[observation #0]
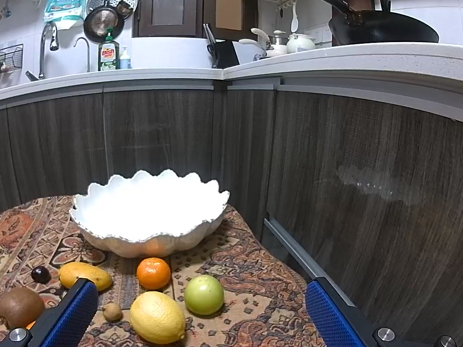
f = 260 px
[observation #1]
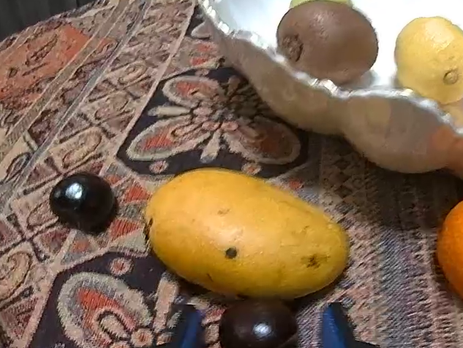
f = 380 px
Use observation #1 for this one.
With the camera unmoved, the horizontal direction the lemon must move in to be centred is left.
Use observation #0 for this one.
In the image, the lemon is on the left.
